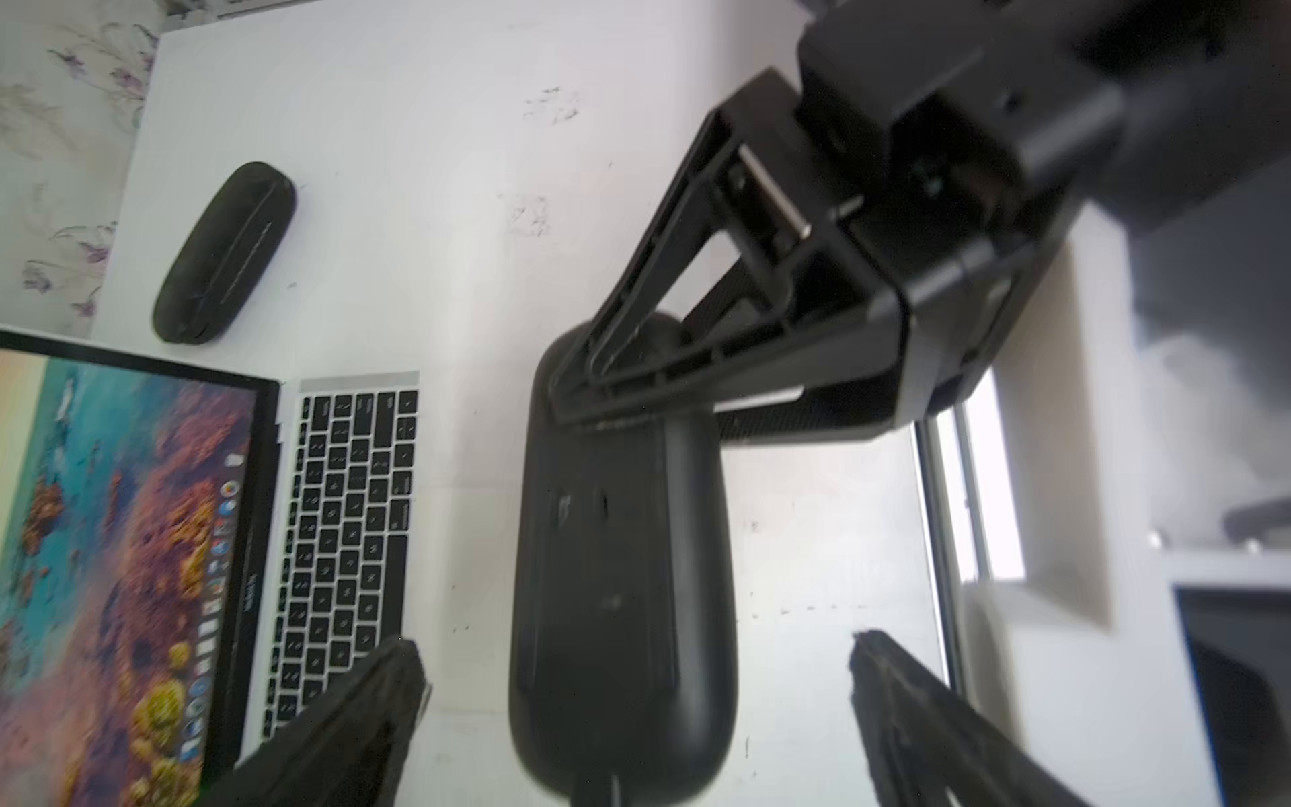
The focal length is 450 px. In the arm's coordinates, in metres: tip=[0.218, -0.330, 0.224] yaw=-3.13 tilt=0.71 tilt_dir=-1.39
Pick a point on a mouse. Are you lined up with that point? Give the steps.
Mouse: at (620, 558)
Where the gripper would land if it went straight down: (639, 651)
Gap right in the picture ≈ -0.005 m
Gap up in the picture ≈ 0.017 m
Picture right, in the arm's axes = (cos(yaw), sin(yaw)) = (cos(-3.13), sin(-3.13)) = (-1.000, -0.012)
Picture up, in the arm's axes = (-sin(yaw), cos(yaw)) = (0.012, -1.000)
Move = gap right * picture right + gap up * picture up = -0.005 * (-1.000, -0.012) + 0.017 * (0.012, -1.000) = (0.005, -0.017) m
Goal = tip + move = (0.218, -0.330) + (0.005, -0.017) = (0.223, -0.347) m
Distance to move = sqrt(0.005^2 + (-0.017)^2) = 0.018 m
Lined up (within 0.02 m)? 0.018 < 0.02, so yes
